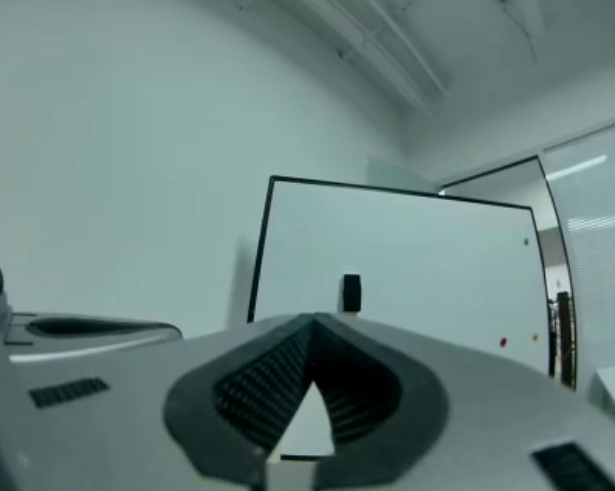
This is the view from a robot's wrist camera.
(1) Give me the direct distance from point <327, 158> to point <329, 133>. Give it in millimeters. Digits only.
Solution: 209
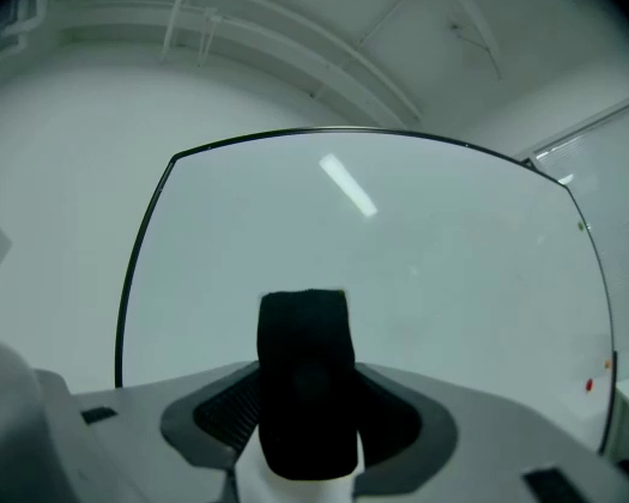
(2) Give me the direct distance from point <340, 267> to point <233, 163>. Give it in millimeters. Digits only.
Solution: 249
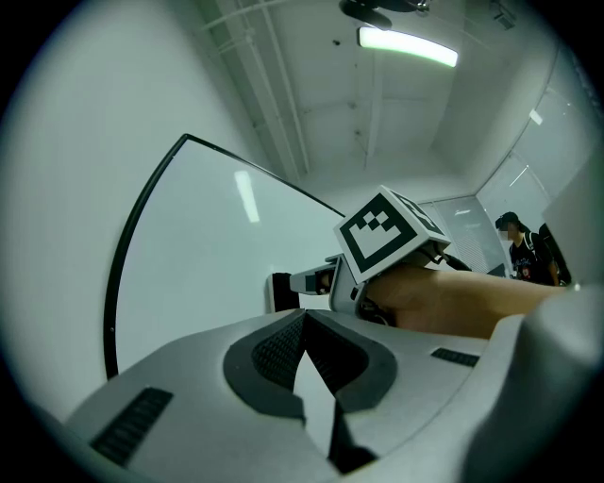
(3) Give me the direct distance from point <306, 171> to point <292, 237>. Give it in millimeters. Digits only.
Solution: 2324
